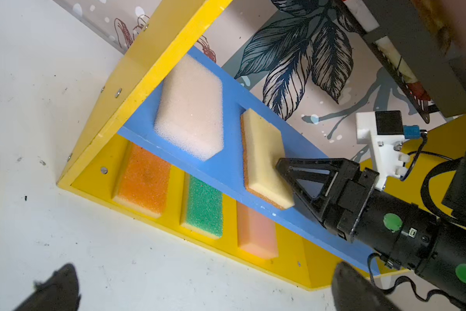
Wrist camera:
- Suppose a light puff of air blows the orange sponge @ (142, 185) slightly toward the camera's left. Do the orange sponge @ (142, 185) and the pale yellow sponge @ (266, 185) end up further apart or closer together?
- Further apart.
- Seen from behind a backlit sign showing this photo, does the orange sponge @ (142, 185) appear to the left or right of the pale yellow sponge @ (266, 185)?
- Right.
